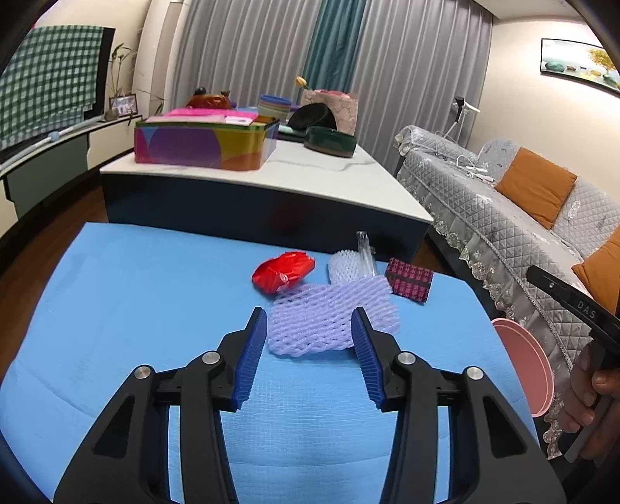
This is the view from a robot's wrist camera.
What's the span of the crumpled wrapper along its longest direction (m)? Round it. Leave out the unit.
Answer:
0.08
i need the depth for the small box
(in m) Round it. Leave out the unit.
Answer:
0.34
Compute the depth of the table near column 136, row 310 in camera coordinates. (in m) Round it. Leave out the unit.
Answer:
0.22
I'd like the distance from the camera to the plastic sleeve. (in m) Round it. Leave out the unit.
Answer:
0.34
